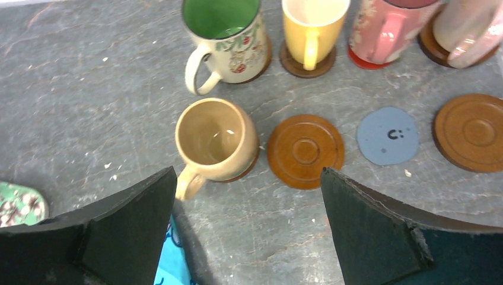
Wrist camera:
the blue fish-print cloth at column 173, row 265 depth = 313 mm
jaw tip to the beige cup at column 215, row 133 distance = 240 mm
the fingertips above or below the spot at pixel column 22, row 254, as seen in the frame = above
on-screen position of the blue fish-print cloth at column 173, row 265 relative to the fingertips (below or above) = below
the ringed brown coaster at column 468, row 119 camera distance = 346 mm
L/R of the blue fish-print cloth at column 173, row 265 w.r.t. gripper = left
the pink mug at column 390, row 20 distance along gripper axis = 207 mm
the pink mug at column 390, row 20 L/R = right
